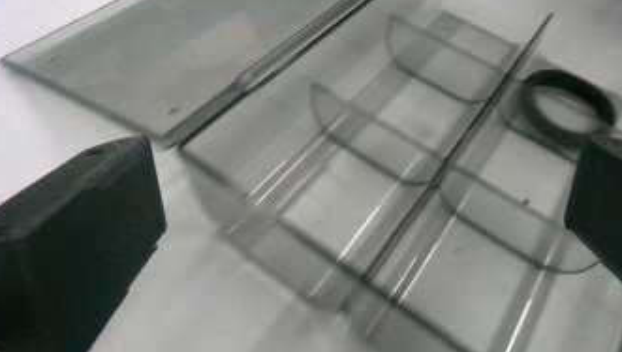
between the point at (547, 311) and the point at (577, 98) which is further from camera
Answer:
The point at (577, 98)
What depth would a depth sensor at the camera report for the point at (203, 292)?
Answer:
13.9cm
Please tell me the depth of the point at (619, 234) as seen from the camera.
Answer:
6.9cm
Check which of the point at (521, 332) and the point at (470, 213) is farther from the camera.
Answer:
The point at (470, 213)
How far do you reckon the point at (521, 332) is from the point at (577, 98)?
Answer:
12.4cm
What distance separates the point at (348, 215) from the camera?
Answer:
15.6cm
